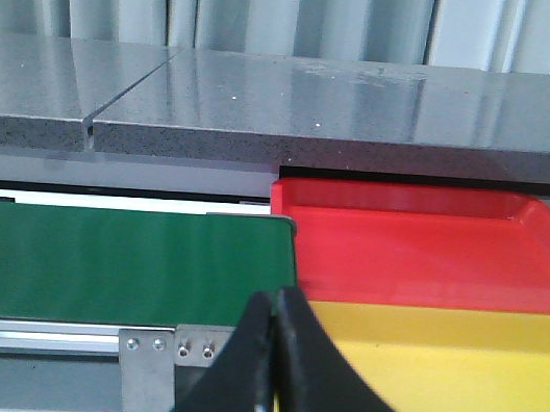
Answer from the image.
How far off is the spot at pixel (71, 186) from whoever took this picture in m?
0.632 meters.

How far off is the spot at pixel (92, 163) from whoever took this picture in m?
0.616 meters.

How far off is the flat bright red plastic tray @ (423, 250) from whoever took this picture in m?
0.553 meters.

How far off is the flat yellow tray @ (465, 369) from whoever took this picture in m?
0.390 meters.

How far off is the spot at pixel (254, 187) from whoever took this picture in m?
0.630 meters.

